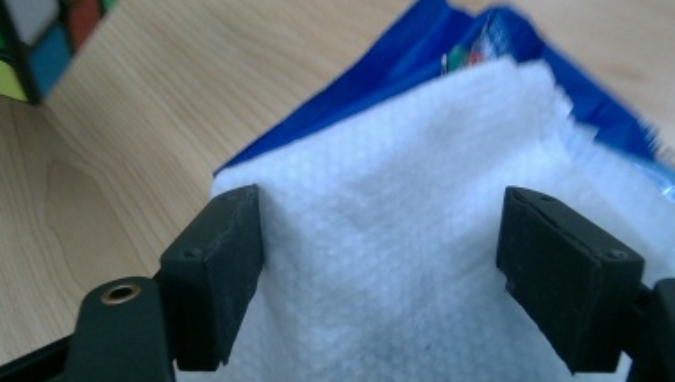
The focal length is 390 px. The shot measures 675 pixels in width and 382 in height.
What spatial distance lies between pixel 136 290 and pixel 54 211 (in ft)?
0.420

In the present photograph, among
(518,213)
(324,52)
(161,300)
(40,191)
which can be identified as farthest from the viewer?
(324,52)

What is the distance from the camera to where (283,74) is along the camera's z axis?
7.62 inches

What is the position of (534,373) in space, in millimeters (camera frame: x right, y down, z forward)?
(46, 43, 89)

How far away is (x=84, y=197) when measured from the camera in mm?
162

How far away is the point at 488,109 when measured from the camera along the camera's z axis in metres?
0.103

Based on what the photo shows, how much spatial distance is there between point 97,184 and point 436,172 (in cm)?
14.3

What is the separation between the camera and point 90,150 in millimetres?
177

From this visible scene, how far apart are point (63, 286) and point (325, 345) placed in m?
0.110

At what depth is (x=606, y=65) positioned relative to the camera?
0.588 feet

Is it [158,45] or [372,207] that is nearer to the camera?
[372,207]

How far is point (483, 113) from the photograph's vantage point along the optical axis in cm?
10.3

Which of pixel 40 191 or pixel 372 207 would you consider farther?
pixel 40 191

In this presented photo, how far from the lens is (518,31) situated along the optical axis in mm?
129

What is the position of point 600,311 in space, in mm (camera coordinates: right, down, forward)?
(44, 20, 63)

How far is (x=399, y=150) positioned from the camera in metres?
0.097

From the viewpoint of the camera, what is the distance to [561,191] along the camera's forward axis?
106 millimetres

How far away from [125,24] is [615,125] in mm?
252

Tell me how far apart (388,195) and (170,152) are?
0.116 meters

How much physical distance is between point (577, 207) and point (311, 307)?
0.077 m

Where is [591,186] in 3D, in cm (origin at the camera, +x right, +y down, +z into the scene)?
(7.3, -0.1, 10.8)

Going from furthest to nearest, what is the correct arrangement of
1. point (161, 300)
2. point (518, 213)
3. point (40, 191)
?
point (40, 191) → point (518, 213) → point (161, 300)

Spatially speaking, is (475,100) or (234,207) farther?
(475,100)
